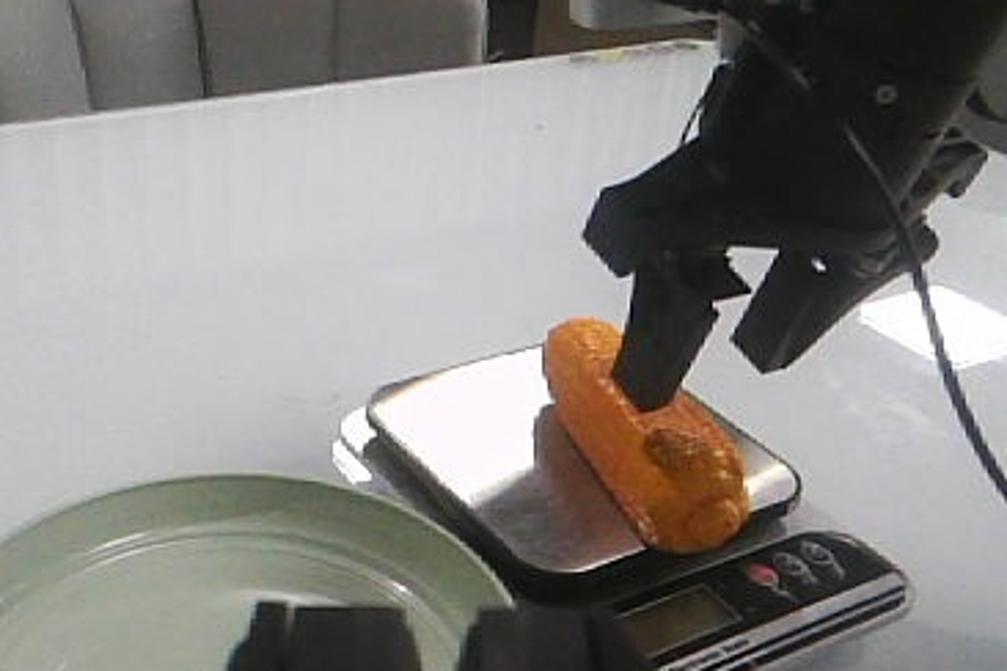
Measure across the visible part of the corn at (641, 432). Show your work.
Physical span ≈ 4.7 cm
Opposite edges: (592, 468), (692, 396)
Apparent span = √((692 - 592)² + (468 - 396)²) = 123 px
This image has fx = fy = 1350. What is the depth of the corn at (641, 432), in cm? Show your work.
Depth = focal length · physical span / apparent span = 1350 · 4.7 / 123 = 51.6 cm
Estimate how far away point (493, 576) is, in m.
0.479
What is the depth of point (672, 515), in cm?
46.9
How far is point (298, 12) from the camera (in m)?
1.281
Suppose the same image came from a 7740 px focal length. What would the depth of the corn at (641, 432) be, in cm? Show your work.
Depth = focal length · physical span / apparent span = 7740 · 4.7 / 123 = 295.8 cm
